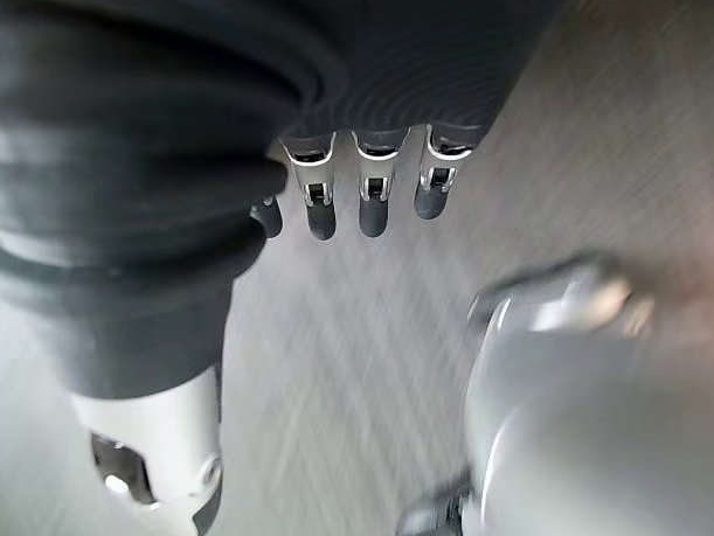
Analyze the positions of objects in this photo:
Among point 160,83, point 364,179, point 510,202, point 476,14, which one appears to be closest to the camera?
point 160,83

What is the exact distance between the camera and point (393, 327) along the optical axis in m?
0.56

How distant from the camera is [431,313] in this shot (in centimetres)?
55.8

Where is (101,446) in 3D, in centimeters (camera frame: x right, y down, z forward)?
(-4.8, 3.4, 6.5)

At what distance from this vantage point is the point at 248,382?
0.58m

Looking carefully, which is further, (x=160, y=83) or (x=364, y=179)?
(x=364, y=179)

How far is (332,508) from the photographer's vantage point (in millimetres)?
593

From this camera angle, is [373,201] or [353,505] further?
[353,505]

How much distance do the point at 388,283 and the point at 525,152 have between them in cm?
26.0

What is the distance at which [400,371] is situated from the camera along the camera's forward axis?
56.8 centimetres

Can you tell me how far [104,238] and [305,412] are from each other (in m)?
0.59

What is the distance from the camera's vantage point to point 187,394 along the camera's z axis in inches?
2.63

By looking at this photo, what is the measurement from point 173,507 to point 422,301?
1.646 ft

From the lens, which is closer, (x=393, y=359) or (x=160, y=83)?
(x=160, y=83)

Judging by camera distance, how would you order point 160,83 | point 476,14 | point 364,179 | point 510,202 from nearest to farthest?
point 160,83 → point 476,14 → point 364,179 → point 510,202

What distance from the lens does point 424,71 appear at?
75 mm

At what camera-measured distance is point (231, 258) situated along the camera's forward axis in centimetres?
6.4

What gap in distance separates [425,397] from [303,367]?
0.20 meters

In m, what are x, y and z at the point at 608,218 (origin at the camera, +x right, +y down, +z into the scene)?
(0.346, -0.067, 0.531)

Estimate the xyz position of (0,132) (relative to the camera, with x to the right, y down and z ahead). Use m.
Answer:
(-0.037, -0.014, 0.036)

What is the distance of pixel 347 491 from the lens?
0.59 m

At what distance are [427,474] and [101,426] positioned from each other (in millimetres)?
617
